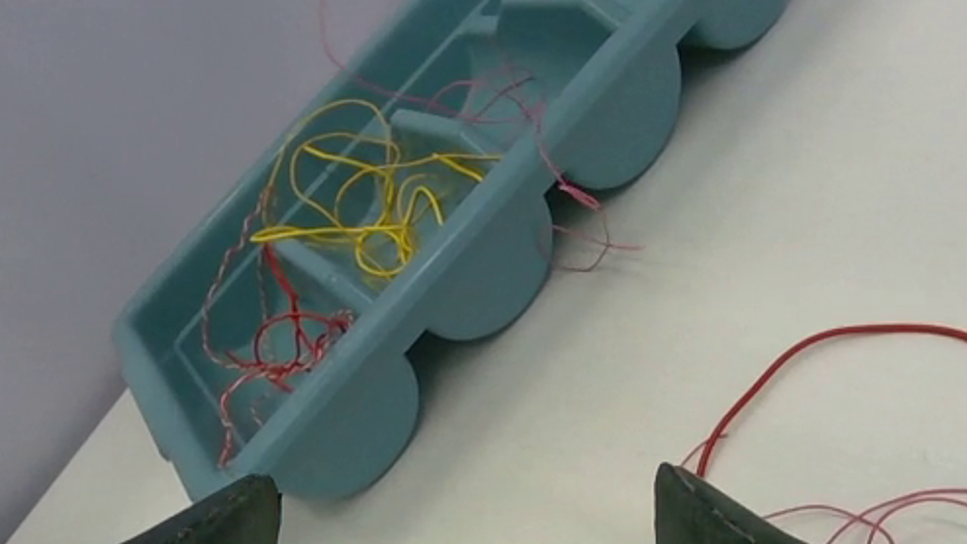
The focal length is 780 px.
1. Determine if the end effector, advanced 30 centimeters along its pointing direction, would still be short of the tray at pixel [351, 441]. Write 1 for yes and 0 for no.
0
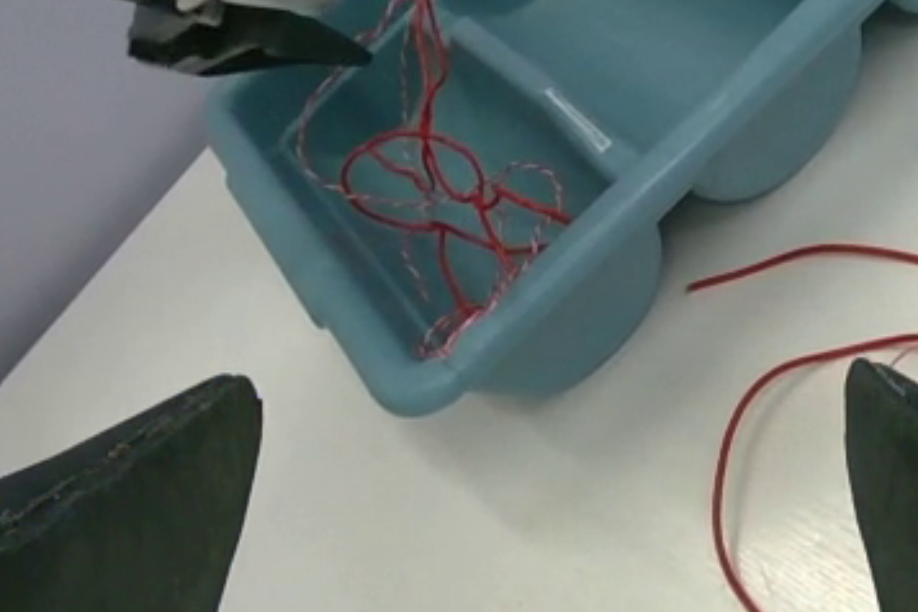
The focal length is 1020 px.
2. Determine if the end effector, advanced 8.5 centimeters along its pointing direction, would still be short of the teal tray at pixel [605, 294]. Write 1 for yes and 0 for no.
1
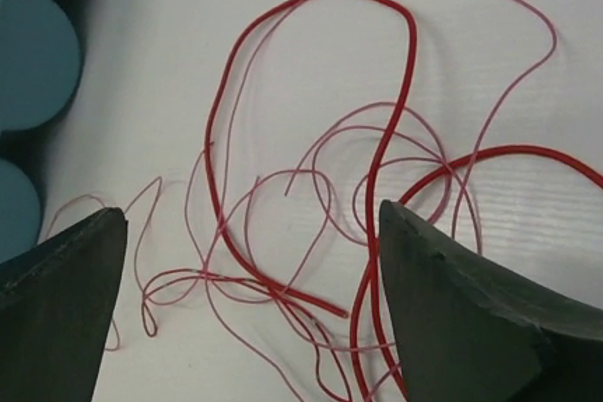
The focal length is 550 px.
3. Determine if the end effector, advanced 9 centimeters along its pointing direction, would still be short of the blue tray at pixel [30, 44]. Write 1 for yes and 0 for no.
1
